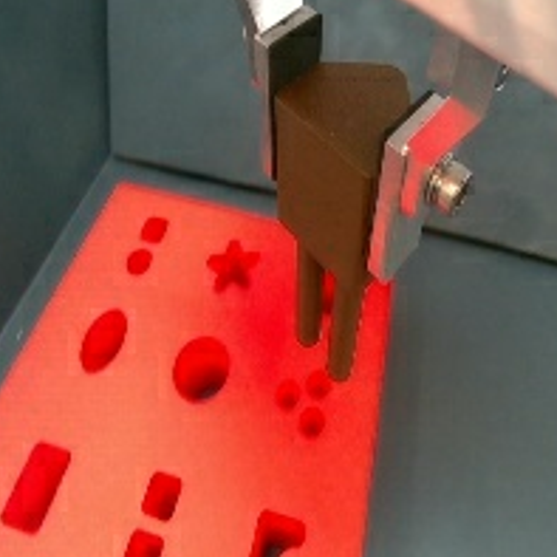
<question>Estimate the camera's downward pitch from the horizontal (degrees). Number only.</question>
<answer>50</answer>
